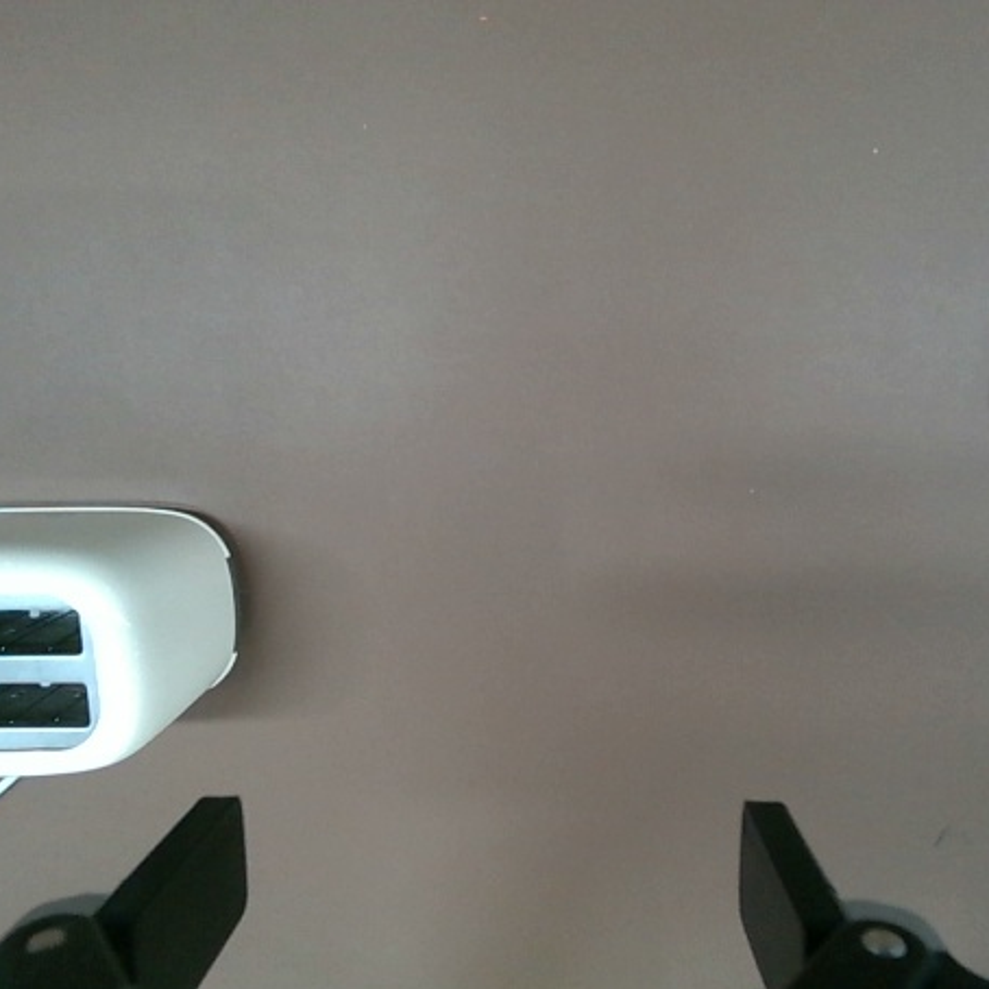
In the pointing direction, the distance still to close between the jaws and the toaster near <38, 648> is 299 mm.
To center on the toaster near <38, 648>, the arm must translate left.
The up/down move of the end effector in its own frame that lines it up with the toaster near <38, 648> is 28 mm down.
